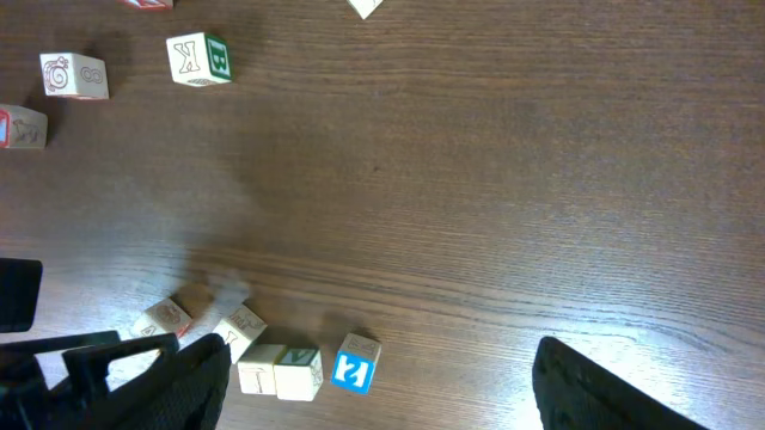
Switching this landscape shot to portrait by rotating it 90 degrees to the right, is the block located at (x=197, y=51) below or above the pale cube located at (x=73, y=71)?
below

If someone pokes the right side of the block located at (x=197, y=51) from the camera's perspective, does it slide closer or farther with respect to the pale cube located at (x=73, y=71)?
closer

